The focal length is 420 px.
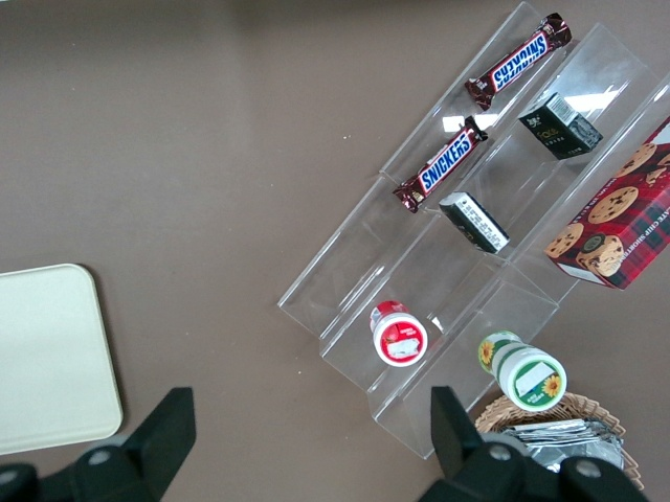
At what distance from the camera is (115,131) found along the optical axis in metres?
0.561

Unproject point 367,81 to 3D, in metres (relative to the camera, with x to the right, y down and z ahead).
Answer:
(0.036, -0.228, 0.568)

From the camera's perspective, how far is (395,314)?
0.411 meters

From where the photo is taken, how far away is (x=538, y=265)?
0.475 m

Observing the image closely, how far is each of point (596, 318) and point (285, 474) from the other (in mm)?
502

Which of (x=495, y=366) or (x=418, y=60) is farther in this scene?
(x=418, y=60)

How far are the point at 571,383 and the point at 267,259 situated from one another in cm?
46.4

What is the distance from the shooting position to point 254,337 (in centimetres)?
59.2

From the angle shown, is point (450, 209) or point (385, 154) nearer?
point (450, 209)

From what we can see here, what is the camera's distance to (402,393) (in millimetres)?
521

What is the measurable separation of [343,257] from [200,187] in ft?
0.722

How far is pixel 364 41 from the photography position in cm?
56.3

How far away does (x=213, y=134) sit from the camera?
56.6 cm

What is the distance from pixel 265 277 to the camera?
0.586 metres

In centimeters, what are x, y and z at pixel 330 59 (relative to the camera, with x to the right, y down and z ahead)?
(-1.5, -25.6, 56.3)

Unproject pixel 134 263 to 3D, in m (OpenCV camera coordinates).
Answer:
(-0.286, 0.021, 0.576)

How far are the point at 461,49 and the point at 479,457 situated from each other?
584mm

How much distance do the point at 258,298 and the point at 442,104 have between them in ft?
1.216

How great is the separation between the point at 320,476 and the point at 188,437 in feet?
1.816

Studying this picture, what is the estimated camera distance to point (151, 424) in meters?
0.116

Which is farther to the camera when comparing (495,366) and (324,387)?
(324,387)
